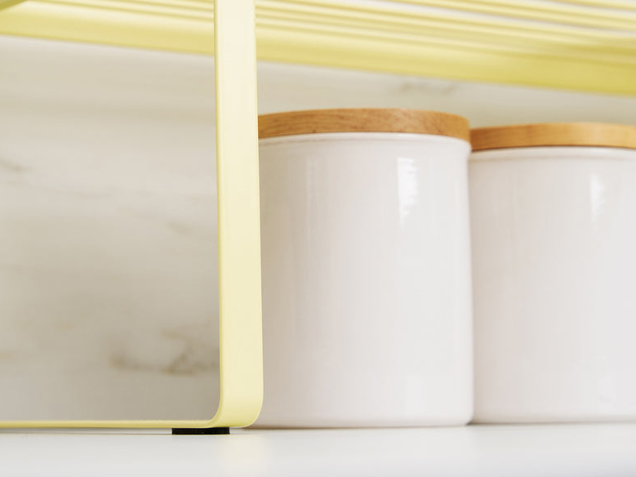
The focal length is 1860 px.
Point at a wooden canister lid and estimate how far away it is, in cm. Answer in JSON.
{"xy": [363, 122], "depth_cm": 84.7}
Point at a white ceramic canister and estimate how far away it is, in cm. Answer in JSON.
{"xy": [364, 268], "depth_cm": 84.1}
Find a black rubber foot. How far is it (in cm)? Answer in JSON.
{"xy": [202, 430], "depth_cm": 78.8}
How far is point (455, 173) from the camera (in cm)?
87.3
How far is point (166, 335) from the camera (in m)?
1.04
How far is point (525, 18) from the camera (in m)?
0.99
